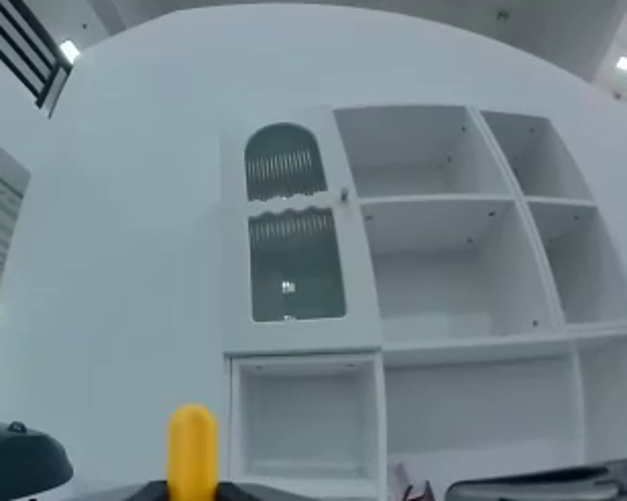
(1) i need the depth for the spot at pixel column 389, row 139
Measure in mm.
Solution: Roughly 1026 millimeters.
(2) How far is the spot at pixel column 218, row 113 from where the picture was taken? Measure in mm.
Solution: Depth: 1309 millimeters.
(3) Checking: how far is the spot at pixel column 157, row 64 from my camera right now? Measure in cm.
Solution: 162.4 centimeters.
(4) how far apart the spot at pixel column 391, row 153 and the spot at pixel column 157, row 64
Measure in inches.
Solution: My estimate is 57.8 inches.
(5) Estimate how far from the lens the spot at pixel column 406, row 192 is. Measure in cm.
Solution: About 107.8 centimeters.
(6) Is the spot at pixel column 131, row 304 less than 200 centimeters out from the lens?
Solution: Yes.
